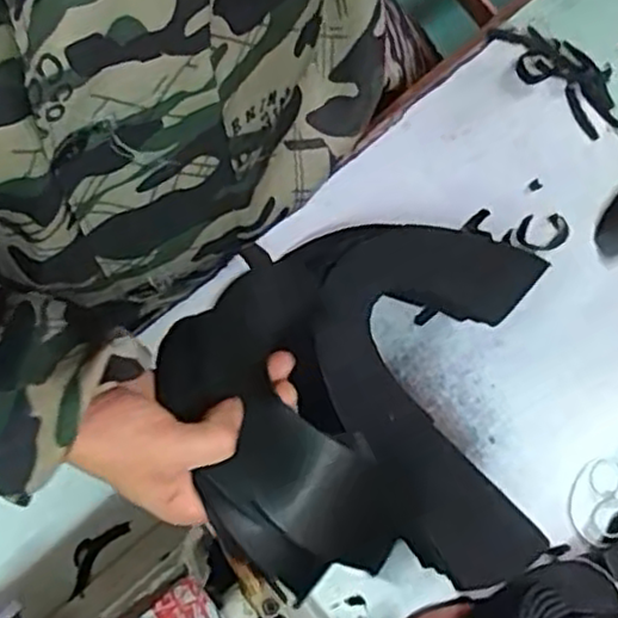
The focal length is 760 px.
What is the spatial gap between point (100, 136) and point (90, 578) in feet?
1.18

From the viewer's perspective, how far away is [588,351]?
589 millimetres

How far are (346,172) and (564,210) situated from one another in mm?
173

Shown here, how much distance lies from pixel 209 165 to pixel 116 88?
0.09m

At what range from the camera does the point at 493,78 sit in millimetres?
603

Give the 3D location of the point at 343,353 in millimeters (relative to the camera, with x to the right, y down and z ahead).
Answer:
(23, 30, 529)

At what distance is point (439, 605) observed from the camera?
56.0cm

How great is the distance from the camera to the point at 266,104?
1.289 ft

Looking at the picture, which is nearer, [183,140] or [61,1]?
[61,1]

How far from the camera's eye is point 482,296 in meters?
0.55

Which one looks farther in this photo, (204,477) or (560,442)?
(560,442)

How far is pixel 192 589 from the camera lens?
1.409ft

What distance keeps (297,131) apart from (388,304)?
164 millimetres

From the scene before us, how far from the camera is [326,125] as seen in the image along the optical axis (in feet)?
1.58

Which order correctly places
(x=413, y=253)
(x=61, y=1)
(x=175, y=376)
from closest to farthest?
(x=61, y=1)
(x=175, y=376)
(x=413, y=253)

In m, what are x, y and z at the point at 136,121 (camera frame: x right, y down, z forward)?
(-0.076, -0.083, 0.330)

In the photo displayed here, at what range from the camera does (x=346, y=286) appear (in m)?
0.54

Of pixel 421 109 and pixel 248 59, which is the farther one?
pixel 421 109

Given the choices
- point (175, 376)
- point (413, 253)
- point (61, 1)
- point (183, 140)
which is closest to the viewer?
point (61, 1)

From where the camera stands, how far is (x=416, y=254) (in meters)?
0.56

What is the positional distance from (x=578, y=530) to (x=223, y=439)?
0.33 m

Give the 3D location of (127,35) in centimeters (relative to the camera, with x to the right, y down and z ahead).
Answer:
(-7.1, -10.6, 28.8)

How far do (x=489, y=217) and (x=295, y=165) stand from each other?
0.19 metres
